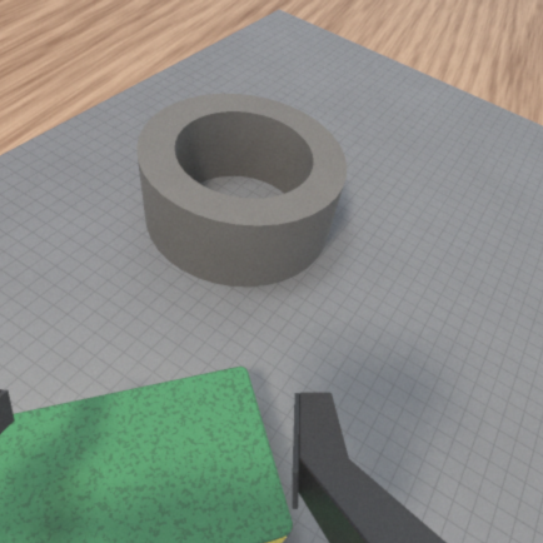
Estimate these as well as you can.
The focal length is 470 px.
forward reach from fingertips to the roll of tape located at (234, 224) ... 11.1 cm.
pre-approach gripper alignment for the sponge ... Left by 2.1 cm, down by 4.6 cm.
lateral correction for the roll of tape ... Right by 0.8 cm.
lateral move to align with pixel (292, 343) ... Right by 3.6 cm.
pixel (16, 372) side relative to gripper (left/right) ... Left.
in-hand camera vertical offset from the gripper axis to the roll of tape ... Up by 3.2 cm.
